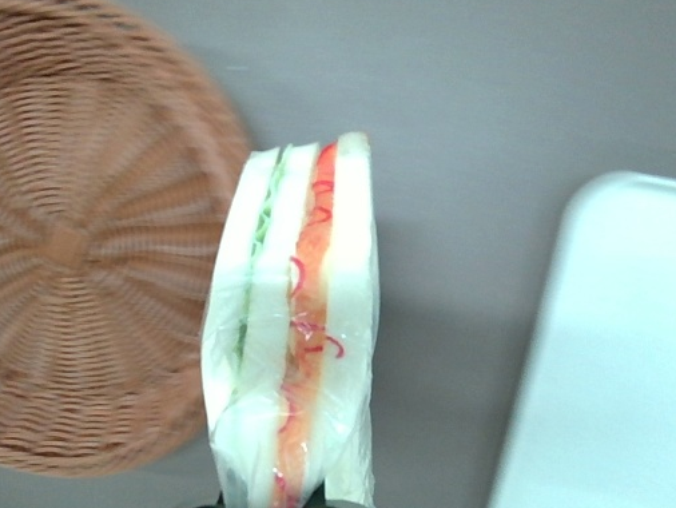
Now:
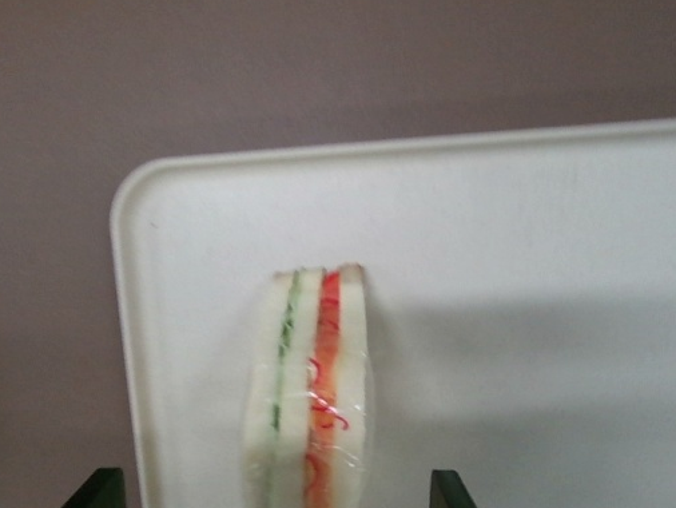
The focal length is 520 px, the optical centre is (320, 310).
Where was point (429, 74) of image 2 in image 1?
out of view
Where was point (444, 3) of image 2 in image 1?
out of view
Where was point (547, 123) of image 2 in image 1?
out of view
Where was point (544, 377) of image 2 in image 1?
out of view
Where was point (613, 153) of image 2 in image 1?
out of view
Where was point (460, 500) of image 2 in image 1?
on the gripper
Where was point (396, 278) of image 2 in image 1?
out of view
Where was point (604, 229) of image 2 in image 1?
out of view
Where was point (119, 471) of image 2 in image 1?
on the gripper
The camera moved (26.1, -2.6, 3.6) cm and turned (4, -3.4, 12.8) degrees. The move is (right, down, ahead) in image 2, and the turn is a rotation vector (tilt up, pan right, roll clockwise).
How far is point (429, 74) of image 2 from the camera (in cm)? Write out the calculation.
In image 1: out of view, so can't triangulate
Depth ≈ 24.8 cm
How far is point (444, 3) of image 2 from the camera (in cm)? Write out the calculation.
In image 1: out of view, so can't triangulate
Depth ≈ 24.3 cm
